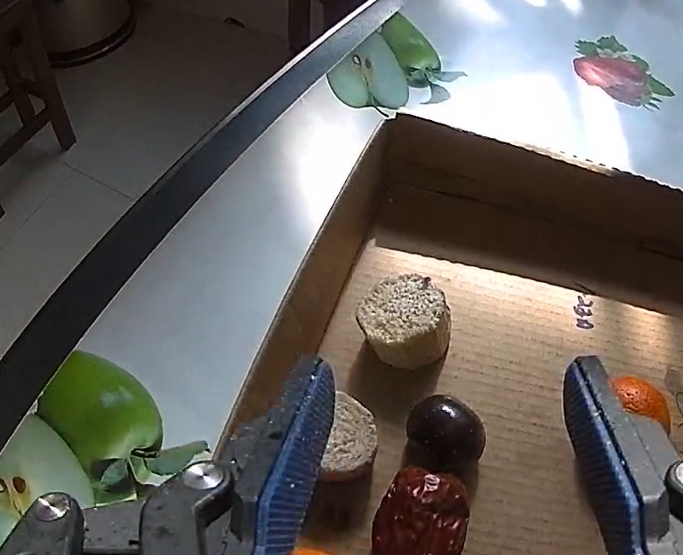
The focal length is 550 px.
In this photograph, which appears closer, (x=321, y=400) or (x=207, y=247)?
(x=321, y=400)

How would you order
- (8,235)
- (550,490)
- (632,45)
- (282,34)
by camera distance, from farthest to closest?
(282,34)
(8,235)
(632,45)
(550,490)

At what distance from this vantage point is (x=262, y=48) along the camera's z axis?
5.384 ft

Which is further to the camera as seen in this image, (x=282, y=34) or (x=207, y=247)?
(x=282, y=34)

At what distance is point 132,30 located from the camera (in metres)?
1.706

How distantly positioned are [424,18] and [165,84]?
4.642ft

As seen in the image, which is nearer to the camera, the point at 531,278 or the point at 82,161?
the point at 531,278

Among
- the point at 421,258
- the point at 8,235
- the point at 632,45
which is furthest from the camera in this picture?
the point at 8,235

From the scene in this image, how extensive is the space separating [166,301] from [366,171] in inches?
3.76

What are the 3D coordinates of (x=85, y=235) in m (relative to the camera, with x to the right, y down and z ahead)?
(-0.619, -0.086, 1.211)

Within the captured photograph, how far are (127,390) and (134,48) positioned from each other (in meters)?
1.788

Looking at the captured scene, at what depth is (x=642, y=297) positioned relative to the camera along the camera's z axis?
0.214m

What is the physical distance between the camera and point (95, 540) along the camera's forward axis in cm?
7.6

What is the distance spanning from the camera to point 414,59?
302 mm

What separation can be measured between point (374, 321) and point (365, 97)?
138 millimetres

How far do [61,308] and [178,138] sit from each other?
128.8cm

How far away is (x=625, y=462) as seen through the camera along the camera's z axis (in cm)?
7.6

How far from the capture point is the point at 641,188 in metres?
0.208

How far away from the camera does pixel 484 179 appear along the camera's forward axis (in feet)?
0.763

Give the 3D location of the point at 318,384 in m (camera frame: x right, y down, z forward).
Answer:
(-0.005, 0.022, 0.112)

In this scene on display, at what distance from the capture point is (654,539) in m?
0.063

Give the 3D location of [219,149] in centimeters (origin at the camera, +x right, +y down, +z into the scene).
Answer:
(-6.2, -6.1, 26.1)

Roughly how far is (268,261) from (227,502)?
14.4 cm
